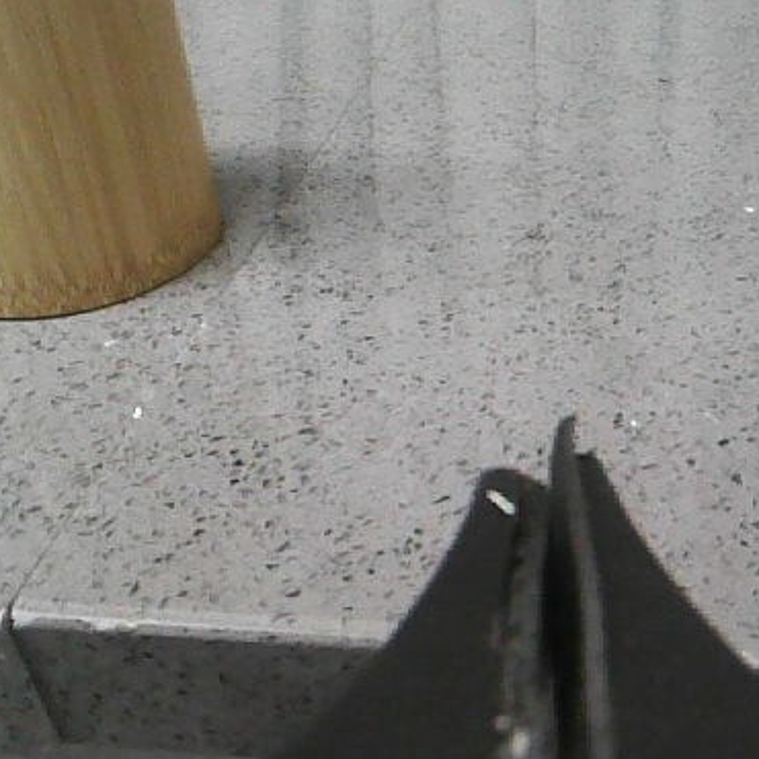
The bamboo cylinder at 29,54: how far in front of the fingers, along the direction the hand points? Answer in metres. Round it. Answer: 0.14m
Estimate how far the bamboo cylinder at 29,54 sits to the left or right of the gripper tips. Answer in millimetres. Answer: Left 120mm
